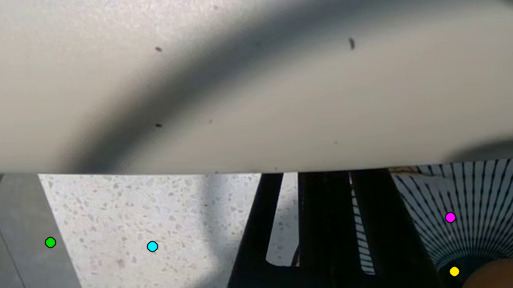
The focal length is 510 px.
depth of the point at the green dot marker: 1626 mm.
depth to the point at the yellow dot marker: 230 mm.
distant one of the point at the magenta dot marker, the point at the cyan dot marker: The point at the cyan dot marker.
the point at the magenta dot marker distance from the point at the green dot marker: 1610 mm.
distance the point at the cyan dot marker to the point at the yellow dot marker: 162 mm.
